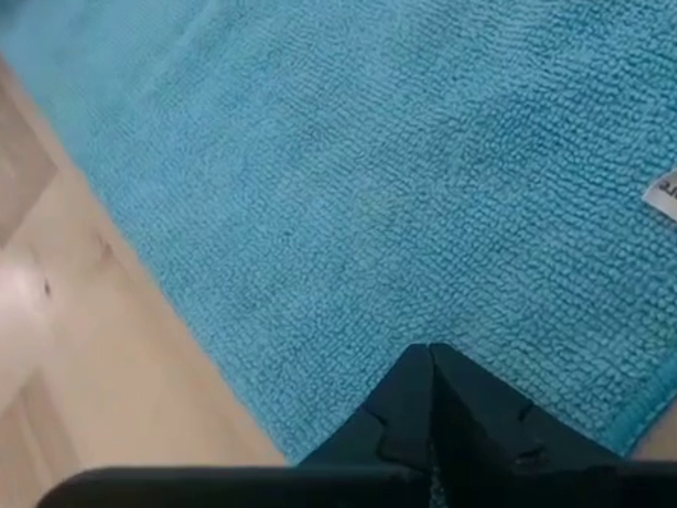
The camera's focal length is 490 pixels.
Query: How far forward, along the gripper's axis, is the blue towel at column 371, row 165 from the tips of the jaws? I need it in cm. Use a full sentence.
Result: The approach depth from the fingertips to the blue towel at column 371, row 165 is about 4.0 centimeters.
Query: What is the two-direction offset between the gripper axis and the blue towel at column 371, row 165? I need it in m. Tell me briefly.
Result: You'd move 0.013 meters to the left and 0.037 meters up.
